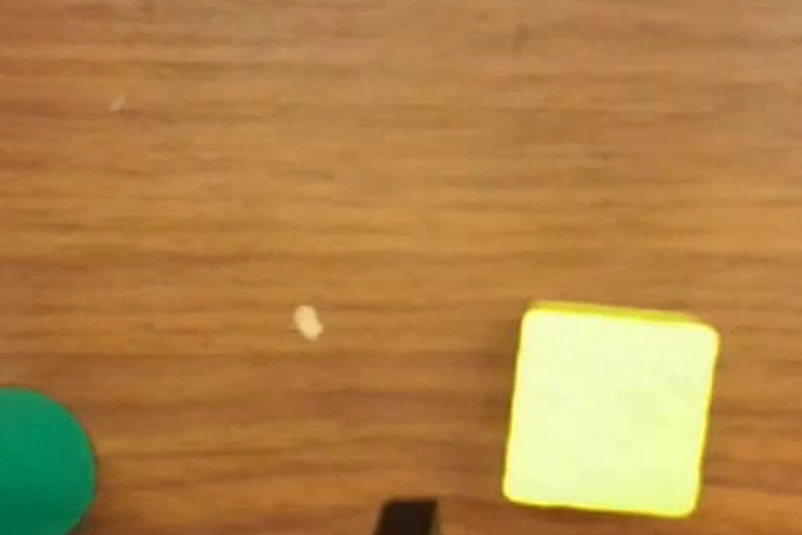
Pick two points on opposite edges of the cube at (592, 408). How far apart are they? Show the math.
True span ≈ 3.2 cm
Endpoints: (511, 400), (708, 420)
Apparent span = √((708 - 511)² + (420 - 400)²) = 198 px
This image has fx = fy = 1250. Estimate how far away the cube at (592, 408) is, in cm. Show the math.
Distance from the camera = focal length · true span / apparent span = 1250 · 3.2 / 198 = 20.2 cm
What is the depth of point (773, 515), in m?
0.238
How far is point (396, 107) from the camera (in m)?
0.224
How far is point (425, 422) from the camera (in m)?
0.235
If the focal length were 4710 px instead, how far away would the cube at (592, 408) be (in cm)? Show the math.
Distance from the camera = focal length · true span / apparent span = 4710 · 3.2 / 198 = 76.1 cm
